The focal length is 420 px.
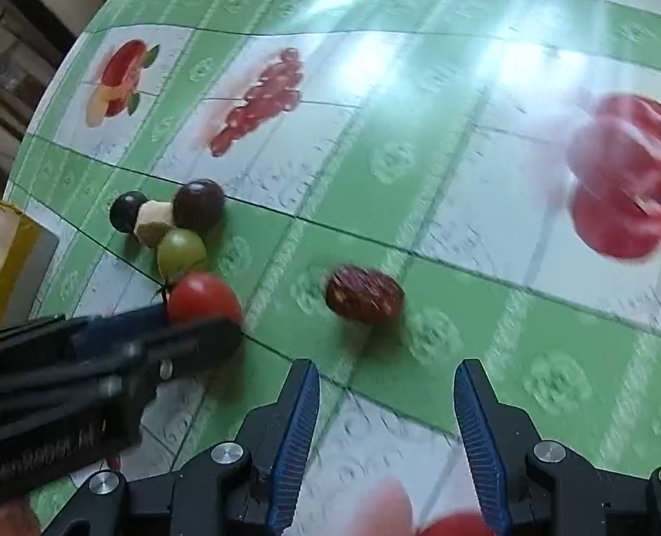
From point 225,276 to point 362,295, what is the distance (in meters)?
0.08

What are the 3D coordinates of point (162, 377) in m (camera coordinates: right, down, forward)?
(-0.058, 0.037, 0.134)

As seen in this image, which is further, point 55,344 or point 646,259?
point 55,344

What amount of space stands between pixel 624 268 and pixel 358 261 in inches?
4.21

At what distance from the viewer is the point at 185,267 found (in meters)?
0.20

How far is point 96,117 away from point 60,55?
67.00 inches

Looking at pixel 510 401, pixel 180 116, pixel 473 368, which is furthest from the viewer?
pixel 180 116

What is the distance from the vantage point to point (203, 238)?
0.727 ft

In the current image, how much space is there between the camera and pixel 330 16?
0.27m

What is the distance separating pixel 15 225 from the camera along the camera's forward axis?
0.903ft

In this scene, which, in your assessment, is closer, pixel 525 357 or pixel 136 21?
pixel 525 357

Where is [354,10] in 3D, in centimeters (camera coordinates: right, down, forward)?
(1.3, -18.2, 26.0)

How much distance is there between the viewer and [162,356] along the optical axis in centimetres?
13.4

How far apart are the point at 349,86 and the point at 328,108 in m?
0.02

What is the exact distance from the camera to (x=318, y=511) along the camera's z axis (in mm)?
141

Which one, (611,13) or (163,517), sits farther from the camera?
(611,13)

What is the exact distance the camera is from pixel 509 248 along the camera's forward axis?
0.15 meters

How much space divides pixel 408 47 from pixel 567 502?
237 millimetres

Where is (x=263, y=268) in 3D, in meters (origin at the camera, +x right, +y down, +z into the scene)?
(-0.031, 0.000, 0.196)

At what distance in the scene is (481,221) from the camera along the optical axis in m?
0.16

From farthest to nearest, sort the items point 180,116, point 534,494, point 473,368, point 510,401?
point 180,116 → point 510,401 → point 473,368 → point 534,494

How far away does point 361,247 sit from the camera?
0.585 ft

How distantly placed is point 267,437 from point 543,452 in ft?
0.19
